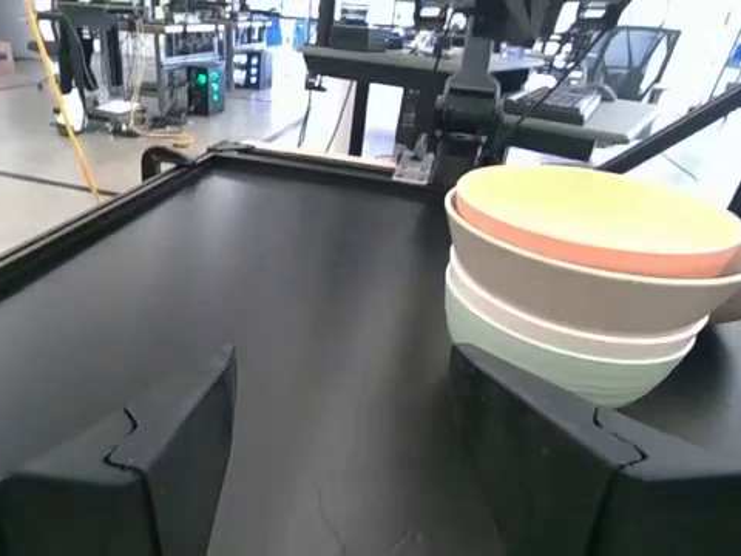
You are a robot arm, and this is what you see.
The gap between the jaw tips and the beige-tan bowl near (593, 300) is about 19.0 centimetres.
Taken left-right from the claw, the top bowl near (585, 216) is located 17.8 centimetres right.
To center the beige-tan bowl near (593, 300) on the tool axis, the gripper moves 13.3 centimetres right and 3.6 centimetres down.
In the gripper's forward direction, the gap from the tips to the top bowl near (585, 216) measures 22.8 centimetres.
